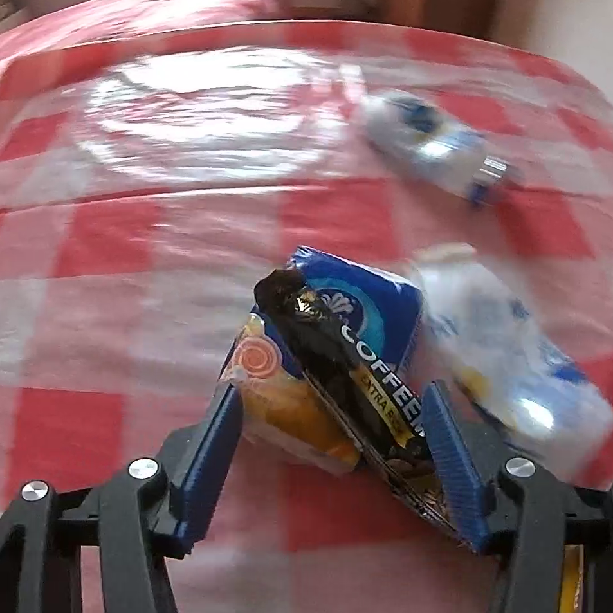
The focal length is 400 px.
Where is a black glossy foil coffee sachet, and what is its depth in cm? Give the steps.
Location: (368, 399)
Edges: (338, 422), (399, 376)
Size in pixels = √((399 − 338)² + (422 − 376)²) = 76 px
Real size ≈ 2.3 cm
Distance = focal length × real size ÷ size in pixels = 400 × 2.3 ÷ 76 = 12.1 cm
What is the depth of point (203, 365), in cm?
13.9
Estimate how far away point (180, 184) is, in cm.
19.1
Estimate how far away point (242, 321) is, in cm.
15.0
